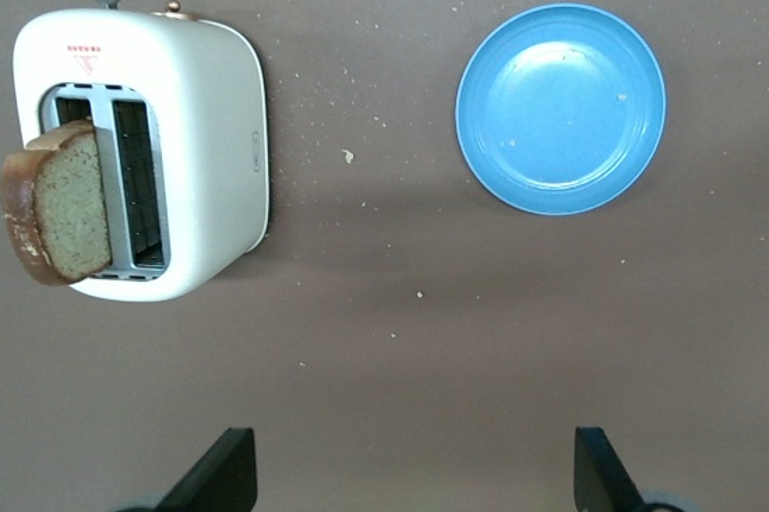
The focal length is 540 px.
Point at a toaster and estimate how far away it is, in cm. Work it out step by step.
Position in the image: (169, 83)
Opposite edges: (132, 13), (158, 300)
Size in the image = √((158 − 132)² + (300 − 13)²) = 288 px
Actual size ≈ 21.5 cm
Depth = focal length × actual size / size in the image = 540 × 21.5 / 288 = 40.3 cm
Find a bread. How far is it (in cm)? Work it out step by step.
Position in the image: (53, 201)
Opposite edges: (44, 134), (64, 283)
Size in the image = √((64 − 44)² + (283 − 134)²) = 150 px
Actual size ≈ 10.3 cm
Depth = focal length × actual size / size in the image = 540 × 10.3 / 150 = 37.1 cm
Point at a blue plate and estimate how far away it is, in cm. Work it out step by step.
Position in the image: (563, 96)
Opposite edges: (561, 4), (561, 214)
Size in the image = 214 − 4 = 210 px
Actual size ≈ 19.7 cm
Depth = focal length × actual size / size in the image = 540 × 19.7 / 210 = 50.7 cm
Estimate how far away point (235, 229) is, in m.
0.481
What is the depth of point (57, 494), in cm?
69.0
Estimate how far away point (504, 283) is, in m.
0.590
